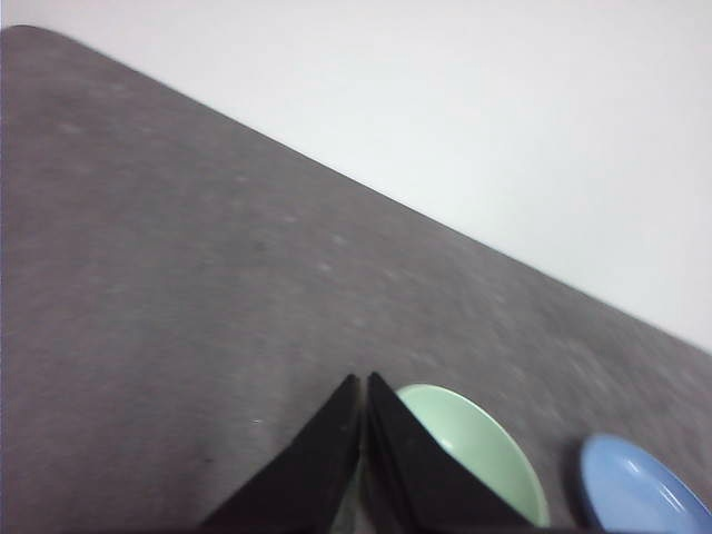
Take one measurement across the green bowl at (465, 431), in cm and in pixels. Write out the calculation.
True size ≈ 12.5 cm
Edges: (412, 385), (545, 499)
Size in pixels = √((545 − 412)² + (499 − 385)²) = 175 px
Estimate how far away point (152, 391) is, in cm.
33.1
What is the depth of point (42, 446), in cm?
27.2
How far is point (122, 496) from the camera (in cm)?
27.4
